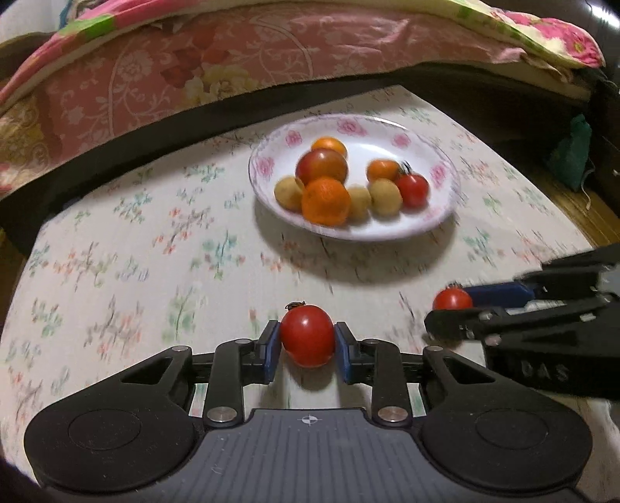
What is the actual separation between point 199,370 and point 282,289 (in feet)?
0.360

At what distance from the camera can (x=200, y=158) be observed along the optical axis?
300 millimetres

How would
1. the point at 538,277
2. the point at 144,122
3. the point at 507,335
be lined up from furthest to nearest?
1. the point at 144,122
2. the point at 538,277
3. the point at 507,335

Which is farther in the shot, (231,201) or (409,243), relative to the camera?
(231,201)

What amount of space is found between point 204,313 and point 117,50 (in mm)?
307

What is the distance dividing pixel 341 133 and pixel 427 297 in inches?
7.82

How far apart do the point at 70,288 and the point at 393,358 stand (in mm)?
261

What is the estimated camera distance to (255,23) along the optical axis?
250mm

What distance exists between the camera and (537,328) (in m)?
0.082

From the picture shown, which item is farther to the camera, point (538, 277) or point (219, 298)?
point (219, 298)

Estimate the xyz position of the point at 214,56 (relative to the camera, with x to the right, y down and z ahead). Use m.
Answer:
(-0.106, -0.233, 0.254)

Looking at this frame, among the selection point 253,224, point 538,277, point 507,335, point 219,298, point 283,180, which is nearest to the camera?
point 507,335

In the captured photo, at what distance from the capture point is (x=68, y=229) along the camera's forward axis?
0.235m

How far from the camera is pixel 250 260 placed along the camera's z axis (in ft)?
0.704

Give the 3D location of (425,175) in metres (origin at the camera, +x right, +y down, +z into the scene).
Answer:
(0.112, -0.083, 0.254)

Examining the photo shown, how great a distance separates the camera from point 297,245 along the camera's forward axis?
22.3 centimetres

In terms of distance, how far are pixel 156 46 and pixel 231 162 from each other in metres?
0.172

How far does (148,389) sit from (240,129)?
1.069 ft

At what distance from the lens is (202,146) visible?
0.307 meters

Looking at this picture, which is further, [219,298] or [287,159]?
[287,159]

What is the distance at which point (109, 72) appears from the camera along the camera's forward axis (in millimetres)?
213

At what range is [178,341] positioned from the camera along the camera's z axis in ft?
0.566

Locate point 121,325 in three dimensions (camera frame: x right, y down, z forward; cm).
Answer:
(-13.6, 4.6, 17.7)
